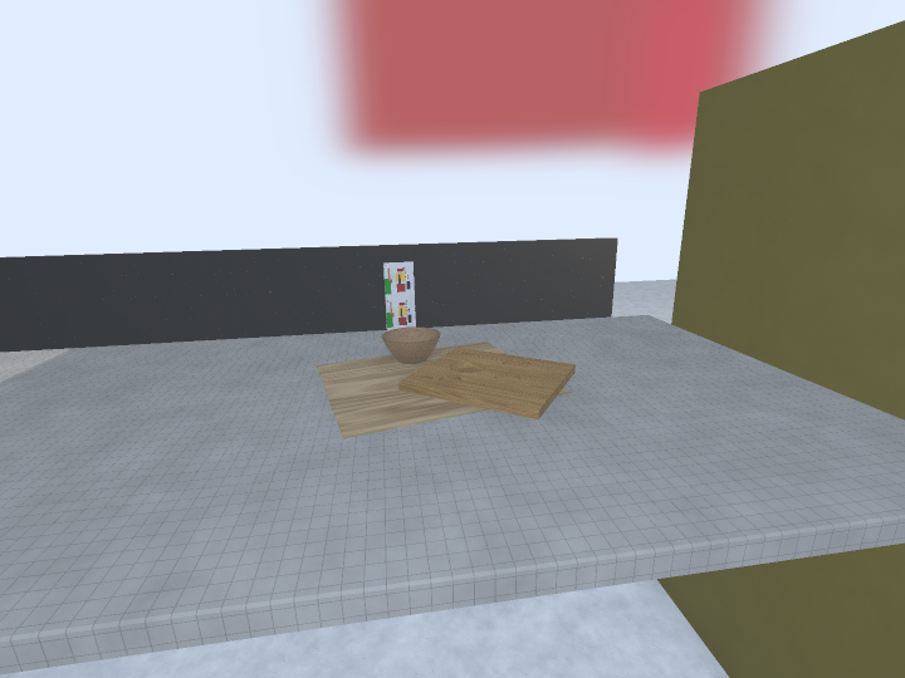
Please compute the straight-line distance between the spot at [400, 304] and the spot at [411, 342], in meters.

0.070 m.

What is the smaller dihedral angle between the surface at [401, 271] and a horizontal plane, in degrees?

90 degrees.

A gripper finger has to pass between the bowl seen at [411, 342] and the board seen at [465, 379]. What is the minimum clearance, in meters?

0.020 m.

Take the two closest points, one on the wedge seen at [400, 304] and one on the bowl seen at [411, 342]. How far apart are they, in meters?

0.017 m.

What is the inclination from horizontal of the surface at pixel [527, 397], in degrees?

0 degrees.

